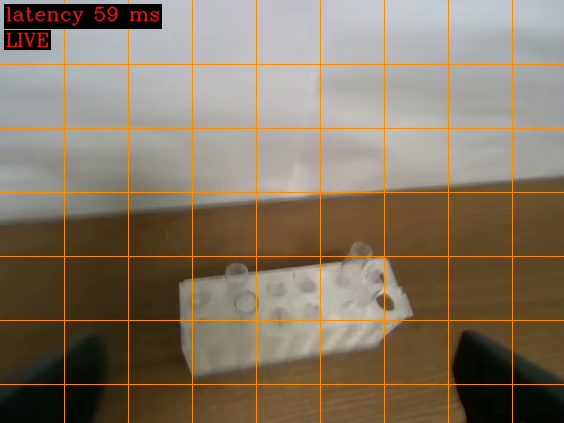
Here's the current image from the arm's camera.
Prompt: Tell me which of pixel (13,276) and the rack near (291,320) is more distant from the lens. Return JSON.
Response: {"result": "pixel (13,276)"}

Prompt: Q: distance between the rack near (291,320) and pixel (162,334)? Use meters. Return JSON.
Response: {"result_m": 0.142}

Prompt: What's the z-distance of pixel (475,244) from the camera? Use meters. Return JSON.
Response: {"result_m": 0.467}

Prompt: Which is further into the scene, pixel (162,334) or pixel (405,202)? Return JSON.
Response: {"result": "pixel (405,202)"}

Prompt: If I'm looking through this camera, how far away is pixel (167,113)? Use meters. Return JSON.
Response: {"result_m": 0.342}

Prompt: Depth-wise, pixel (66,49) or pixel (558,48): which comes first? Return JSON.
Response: {"result": "pixel (66,49)"}

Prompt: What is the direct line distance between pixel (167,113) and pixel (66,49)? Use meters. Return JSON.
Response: {"result_m": 0.091}

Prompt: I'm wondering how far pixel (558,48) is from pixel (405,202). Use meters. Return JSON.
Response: {"result_m": 0.221}

